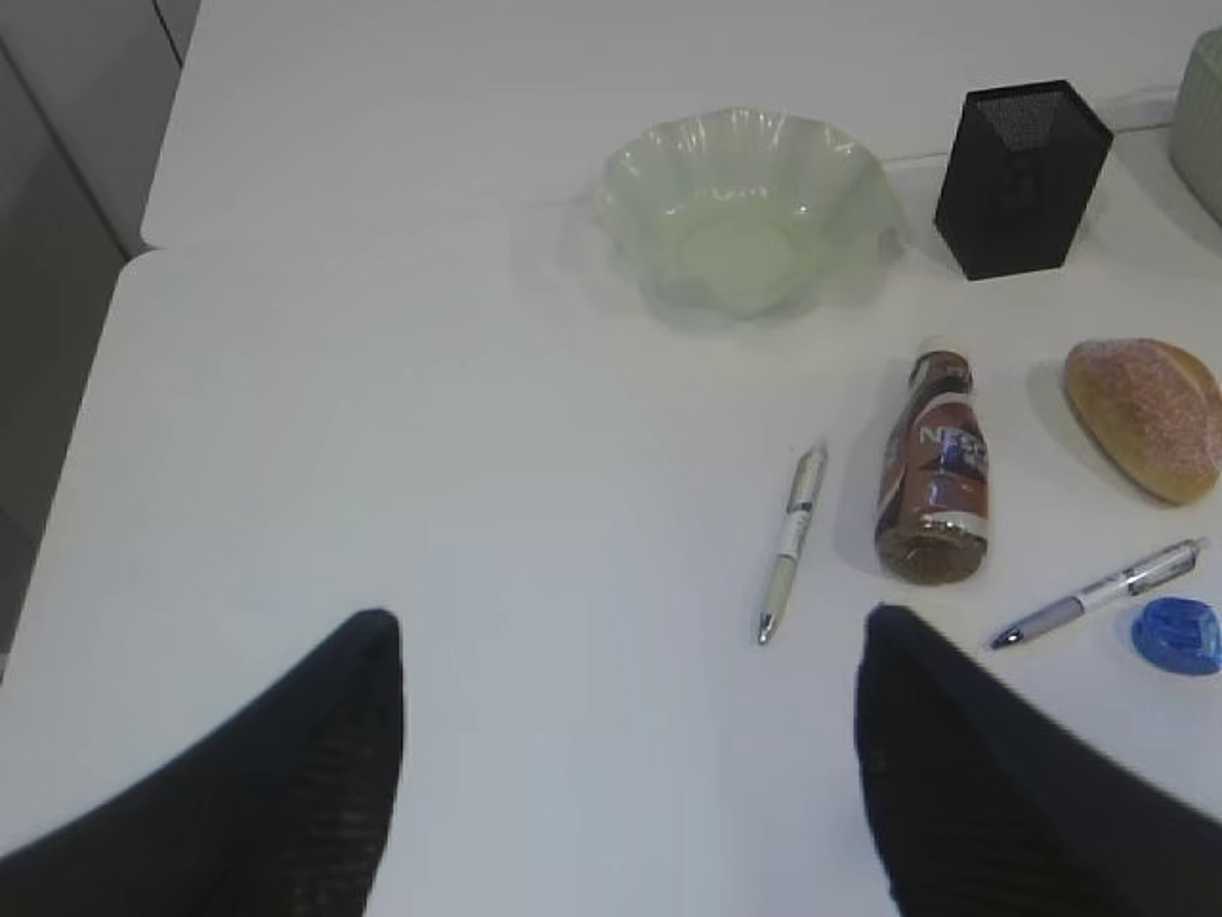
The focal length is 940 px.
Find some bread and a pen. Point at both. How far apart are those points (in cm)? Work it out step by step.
Bread: at (1148, 400), depth ≈ 53.5 cm
Pen: at (808, 476), depth ≈ 57.0 cm
Difference across the image ≈ 18.9 cm
Depth difference = 57.0 − 53.5 = 3.5 cm
Straight-line distance = √(difference across the image² + depth difference²) = √(18.9² + 3.5²) = 19.2 cm
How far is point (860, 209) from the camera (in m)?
0.687
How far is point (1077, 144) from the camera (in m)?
0.607
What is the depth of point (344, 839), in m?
0.099
